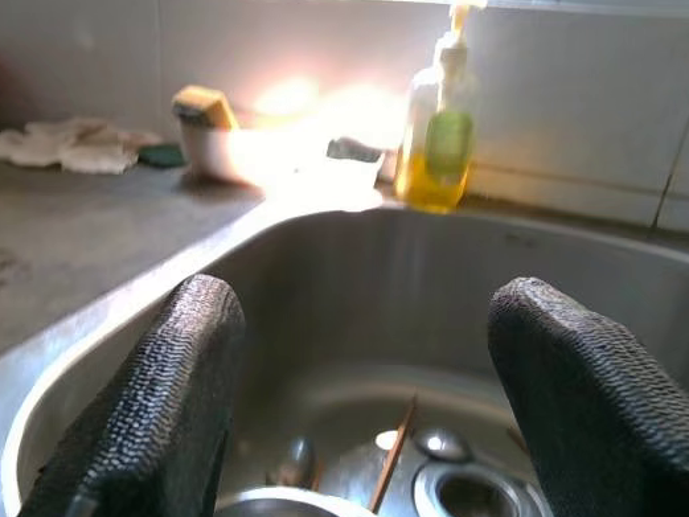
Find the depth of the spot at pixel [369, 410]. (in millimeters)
I'd estimate 526 mm.

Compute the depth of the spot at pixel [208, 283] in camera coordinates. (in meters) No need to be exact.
It's 0.10 m away.

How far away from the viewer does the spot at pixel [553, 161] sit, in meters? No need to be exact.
0.54 m.

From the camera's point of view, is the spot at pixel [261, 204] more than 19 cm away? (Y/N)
Y

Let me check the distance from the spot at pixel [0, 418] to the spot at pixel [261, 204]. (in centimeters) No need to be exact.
31 cm

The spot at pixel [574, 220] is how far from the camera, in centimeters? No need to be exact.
Around 53 cm.

